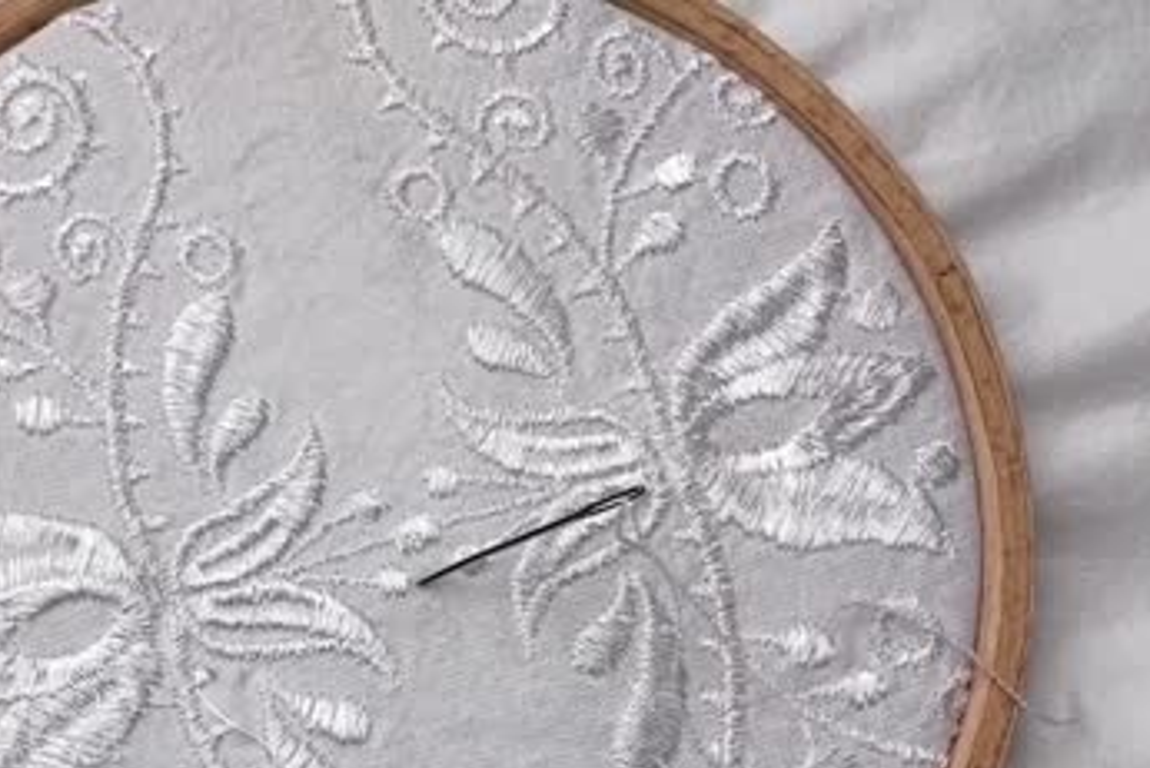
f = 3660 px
From where this photo was taken, how far away is the sewing needle seen at <540, 533>? (Unit: centimetres) A rough figure will do. Answer in JSON. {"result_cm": 43}
